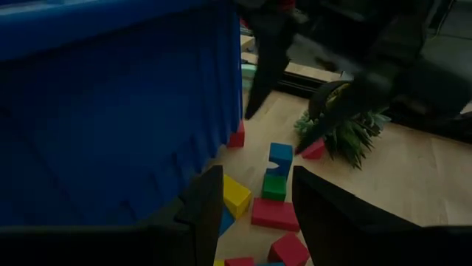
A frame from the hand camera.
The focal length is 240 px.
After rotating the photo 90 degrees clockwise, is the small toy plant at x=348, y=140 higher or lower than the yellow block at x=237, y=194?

lower

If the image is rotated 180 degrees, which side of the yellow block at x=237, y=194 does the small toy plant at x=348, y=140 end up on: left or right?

left

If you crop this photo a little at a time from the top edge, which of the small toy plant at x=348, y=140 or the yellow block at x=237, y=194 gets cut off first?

the small toy plant

